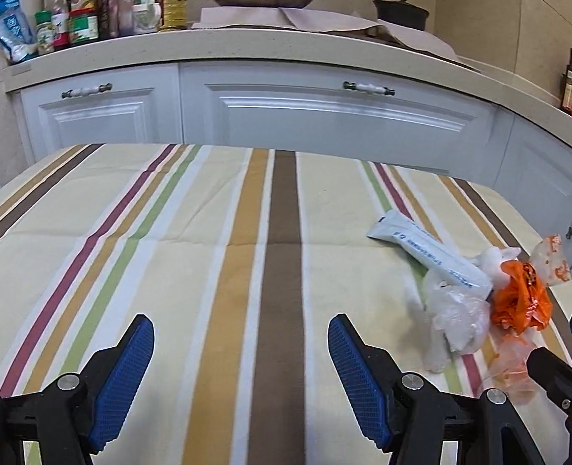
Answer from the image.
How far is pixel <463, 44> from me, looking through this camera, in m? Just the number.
0.849
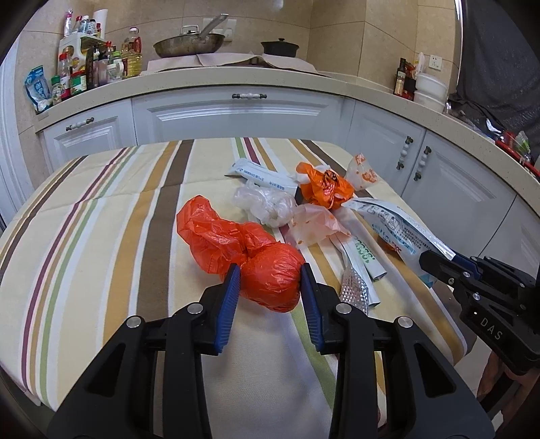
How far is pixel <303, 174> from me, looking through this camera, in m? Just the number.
0.224
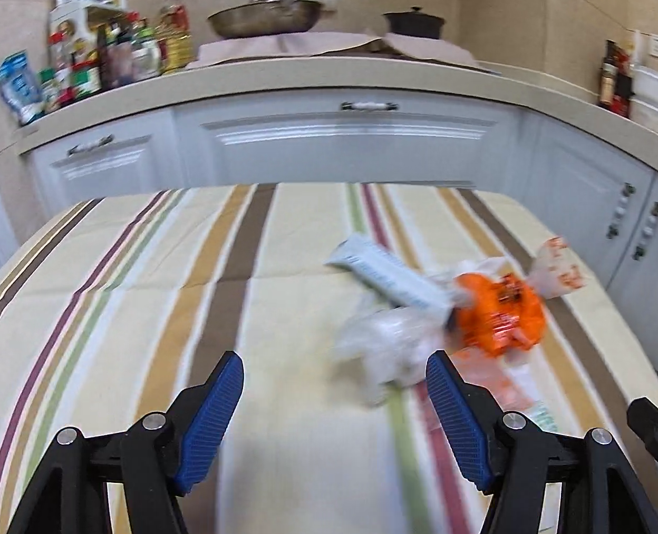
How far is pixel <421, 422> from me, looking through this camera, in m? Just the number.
0.167
